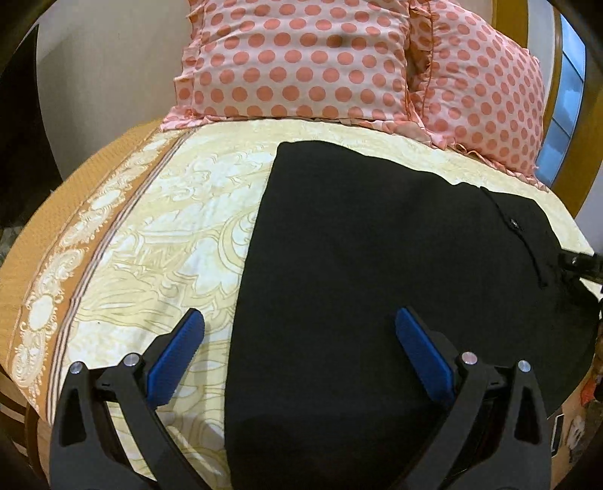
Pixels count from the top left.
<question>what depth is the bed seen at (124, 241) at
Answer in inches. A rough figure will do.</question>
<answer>roughly 6 in</answer>
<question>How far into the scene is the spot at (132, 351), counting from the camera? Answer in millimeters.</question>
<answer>roughly 94 mm</answer>
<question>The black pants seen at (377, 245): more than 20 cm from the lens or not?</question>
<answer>no</answer>
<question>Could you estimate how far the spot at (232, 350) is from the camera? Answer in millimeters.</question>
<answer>roughly 98 mm</answer>
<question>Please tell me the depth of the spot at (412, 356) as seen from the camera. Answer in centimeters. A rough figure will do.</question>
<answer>roughly 8 cm</answer>
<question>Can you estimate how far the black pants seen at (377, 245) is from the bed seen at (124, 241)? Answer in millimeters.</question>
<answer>roughly 191 mm</answer>
